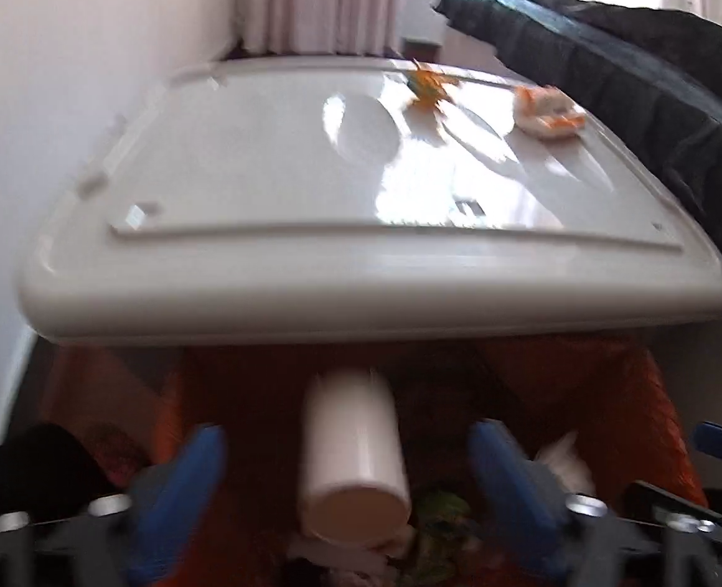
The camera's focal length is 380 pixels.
> If you measured from the camera, would the spot at (192,91) or the spot at (437,342) be closer?
spot at (437,342)
> The spot at (205,220) or the spot at (301,319): which one is nearer the camera?
spot at (301,319)
> Please report the distance between the lens and the spot at (149,33). (Unit: inches)
29.2
> What distance separates the spot at (63,381) from the camera, in inches?
19.1
> How much is the distance from the spot at (149,33) to the spot at (205,220), in inches?
38.0
> Estimate the distance from the camera to the spot at (203,482). (Unit: inches)
3.4
> For the log: distance between the spot at (63,381) and the spot at (301,319), in inches?
22.2
